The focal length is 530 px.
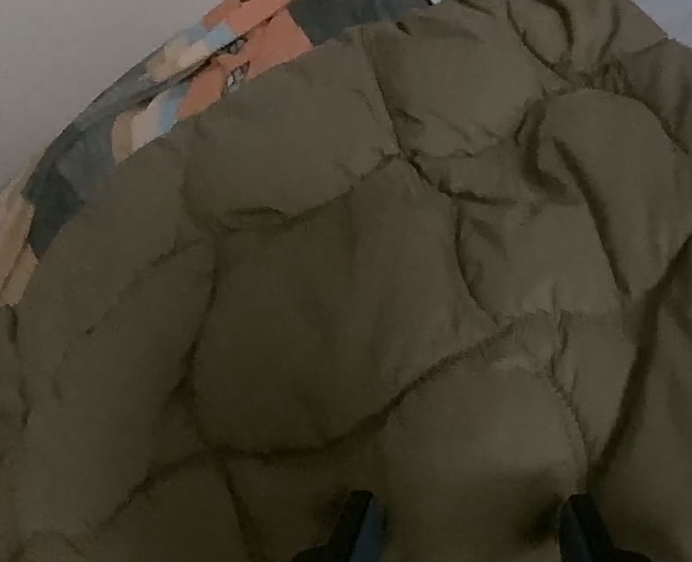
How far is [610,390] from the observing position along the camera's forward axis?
125 millimetres

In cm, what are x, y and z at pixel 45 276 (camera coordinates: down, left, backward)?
(-1.0, 17.6, -27.3)

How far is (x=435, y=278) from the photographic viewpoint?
0.156m

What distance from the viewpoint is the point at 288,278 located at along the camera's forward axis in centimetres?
17.6

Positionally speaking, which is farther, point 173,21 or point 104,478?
point 173,21

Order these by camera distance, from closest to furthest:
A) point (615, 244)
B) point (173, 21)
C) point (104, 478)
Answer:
point (615, 244) → point (104, 478) → point (173, 21)

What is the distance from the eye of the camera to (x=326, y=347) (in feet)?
0.503

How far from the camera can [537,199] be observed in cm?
16.4

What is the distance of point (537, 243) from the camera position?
0.498ft

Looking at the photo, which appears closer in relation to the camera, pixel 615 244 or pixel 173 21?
pixel 615 244

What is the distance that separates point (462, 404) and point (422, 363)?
0.63 inches

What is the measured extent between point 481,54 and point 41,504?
0.258 meters

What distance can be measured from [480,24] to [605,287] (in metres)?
0.134

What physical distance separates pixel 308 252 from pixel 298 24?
412 millimetres

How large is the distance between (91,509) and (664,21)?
50.5cm

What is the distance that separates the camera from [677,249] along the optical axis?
134mm

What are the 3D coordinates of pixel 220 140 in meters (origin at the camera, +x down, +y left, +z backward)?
(-0.063, 0.058, -0.227)

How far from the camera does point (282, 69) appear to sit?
23.1cm

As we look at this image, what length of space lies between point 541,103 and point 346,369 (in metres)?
0.133

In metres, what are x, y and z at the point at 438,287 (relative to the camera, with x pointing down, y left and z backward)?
(0.002, -0.027, -0.154)

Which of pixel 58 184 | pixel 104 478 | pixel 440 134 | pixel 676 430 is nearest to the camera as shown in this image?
pixel 676 430

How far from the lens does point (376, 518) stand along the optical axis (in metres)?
0.108

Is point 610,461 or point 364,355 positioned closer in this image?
point 610,461
